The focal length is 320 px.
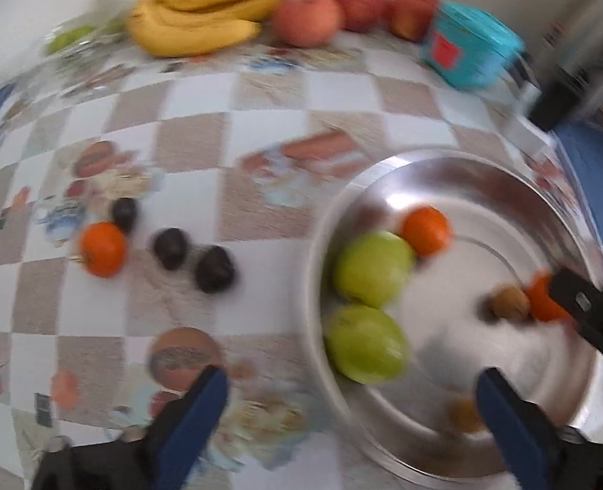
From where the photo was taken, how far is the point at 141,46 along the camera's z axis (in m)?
0.283

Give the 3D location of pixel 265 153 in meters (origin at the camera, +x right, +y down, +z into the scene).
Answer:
(-0.029, -0.071, 0.236)

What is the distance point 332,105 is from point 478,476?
30.0cm

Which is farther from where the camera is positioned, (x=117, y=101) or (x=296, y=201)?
(x=117, y=101)

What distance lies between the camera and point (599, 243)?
22.1 centimetres

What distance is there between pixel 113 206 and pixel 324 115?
18.2 cm

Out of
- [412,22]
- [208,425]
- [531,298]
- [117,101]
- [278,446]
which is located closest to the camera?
[208,425]

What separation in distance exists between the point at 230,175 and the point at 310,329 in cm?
13.4

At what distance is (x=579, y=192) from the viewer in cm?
24.7

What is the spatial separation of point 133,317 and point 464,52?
37.5 cm

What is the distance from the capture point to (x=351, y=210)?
0.193 metres

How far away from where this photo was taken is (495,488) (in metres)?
0.135

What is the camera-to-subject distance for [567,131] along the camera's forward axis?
11.55 inches

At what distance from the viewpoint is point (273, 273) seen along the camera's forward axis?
0.654 ft

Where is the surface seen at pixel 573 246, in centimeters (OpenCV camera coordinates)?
(21.7, -0.6, 18.4)

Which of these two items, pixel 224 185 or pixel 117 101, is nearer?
pixel 224 185

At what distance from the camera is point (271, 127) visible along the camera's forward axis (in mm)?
247

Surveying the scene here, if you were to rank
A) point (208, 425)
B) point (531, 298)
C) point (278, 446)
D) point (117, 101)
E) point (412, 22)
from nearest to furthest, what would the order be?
point (208, 425), point (278, 446), point (531, 298), point (117, 101), point (412, 22)

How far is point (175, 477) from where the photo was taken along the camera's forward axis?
0.064 meters

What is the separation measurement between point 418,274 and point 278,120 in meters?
0.167

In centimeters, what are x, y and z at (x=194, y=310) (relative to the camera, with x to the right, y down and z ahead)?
(-6.9, 4.0, 18.9)

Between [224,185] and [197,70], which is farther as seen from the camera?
[197,70]

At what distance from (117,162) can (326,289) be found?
21.1 centimetres
